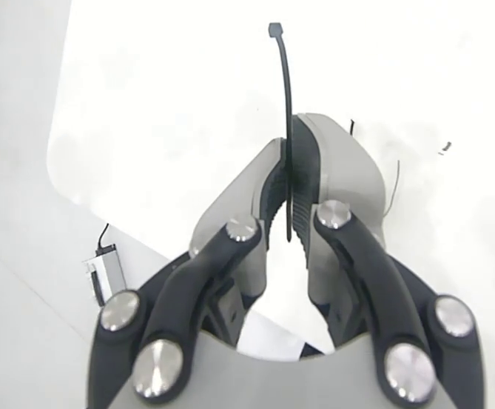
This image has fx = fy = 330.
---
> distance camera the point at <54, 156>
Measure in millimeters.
476
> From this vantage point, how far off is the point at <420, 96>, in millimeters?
233
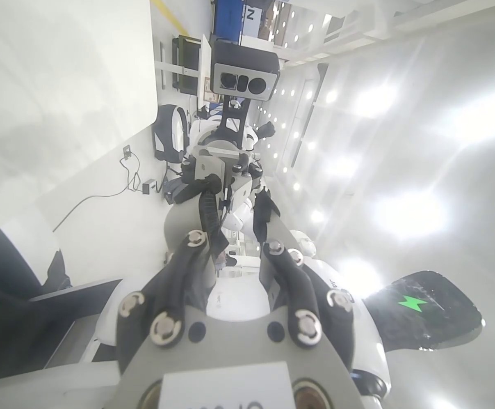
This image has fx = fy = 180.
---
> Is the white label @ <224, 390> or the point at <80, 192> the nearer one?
white label @ <224, 390>
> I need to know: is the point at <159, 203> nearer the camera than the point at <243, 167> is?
nope
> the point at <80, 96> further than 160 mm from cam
yep
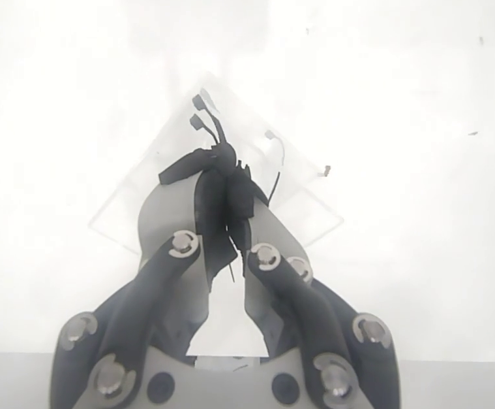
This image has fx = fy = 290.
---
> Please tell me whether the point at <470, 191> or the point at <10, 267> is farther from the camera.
point at <10, 267>
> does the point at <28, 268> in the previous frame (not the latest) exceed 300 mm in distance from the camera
yep
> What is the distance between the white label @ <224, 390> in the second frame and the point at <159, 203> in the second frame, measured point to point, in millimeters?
2955
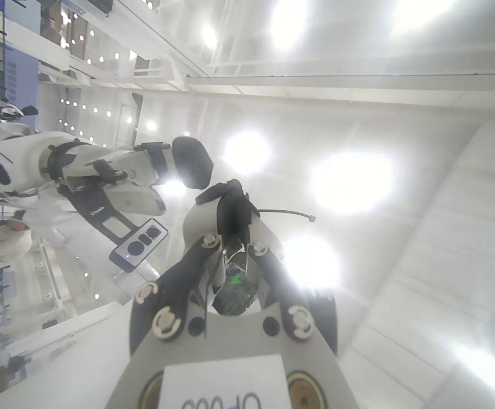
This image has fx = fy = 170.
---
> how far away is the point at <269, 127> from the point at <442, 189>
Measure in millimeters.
2065
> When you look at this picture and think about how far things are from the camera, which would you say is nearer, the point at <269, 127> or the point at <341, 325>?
point at <341, 325>
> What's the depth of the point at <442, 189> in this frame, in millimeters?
1615
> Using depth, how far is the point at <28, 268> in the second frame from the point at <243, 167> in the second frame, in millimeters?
775
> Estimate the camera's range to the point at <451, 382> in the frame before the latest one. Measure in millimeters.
1652
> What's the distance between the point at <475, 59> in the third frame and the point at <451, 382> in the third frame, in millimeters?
2021
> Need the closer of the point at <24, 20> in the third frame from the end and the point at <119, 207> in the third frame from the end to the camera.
point at <24, 20> in the third frame from the end
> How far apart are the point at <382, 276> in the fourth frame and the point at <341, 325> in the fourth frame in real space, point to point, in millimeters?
775
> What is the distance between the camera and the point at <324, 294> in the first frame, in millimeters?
94
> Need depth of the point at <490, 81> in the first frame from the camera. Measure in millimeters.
207
